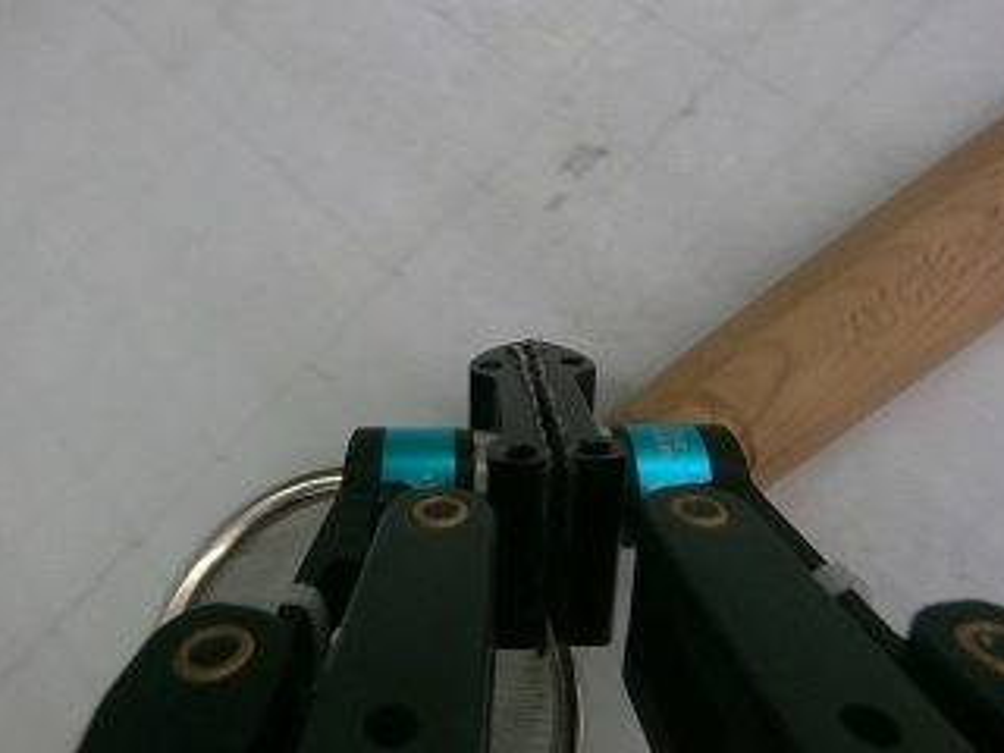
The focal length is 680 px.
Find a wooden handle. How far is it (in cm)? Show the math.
Location: (920, 290)
Opposite edges: (857, 222), (954, 354)
Size in the image = sqrt((954 - 857)^2 + (354 - 222)^2) = 164 px
Actual size ≈ 2.5 cm
Distance = focal length * actual size / size in the image = 680 * 2.5 / 164 = 10.4 cm
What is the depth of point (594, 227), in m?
0.12
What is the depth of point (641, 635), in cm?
7.1
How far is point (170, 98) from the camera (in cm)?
15.5
